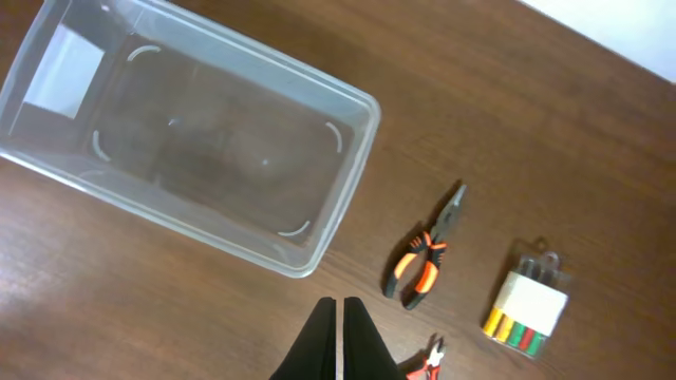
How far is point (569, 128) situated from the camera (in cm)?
44.3

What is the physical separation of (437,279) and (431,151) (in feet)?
0.525

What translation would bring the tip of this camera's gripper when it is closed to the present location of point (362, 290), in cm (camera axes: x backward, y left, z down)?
(-32.5, -3.5, 9.0)

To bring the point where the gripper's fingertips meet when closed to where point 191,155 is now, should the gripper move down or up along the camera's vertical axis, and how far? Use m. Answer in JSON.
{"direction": "up", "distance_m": 0.075}

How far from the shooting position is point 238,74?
41.5 cm

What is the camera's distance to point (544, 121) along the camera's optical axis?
44.1cm

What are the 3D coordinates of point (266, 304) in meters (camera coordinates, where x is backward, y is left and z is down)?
(-0.412, 0.082, 0.139)

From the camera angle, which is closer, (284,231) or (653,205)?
(284,231)

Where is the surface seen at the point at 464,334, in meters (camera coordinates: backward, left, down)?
(-0.428, -0.162, 0.182)

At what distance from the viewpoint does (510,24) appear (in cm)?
44.1

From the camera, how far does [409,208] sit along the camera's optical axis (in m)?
0.426

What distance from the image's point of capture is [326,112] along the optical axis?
42.1cm

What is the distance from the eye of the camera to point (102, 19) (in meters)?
0.370

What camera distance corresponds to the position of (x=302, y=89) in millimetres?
405

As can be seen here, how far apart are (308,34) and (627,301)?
53.6 centimetres

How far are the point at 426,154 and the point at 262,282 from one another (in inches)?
10.04

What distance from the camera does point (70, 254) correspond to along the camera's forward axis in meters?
0.398

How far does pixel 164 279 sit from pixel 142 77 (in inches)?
9.54

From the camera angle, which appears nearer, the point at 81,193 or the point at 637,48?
the point at 81,193

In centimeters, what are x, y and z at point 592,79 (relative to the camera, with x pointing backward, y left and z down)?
(-44.7, -33.9, -14.4)

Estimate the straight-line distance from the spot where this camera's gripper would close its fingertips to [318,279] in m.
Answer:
0.331

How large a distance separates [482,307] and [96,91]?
531 mm

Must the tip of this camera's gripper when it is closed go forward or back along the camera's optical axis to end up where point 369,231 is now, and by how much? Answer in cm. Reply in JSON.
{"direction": "forward", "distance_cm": 32.8}

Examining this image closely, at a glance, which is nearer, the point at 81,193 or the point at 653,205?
the point at 81,193

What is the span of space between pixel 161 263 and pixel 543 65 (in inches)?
21.28
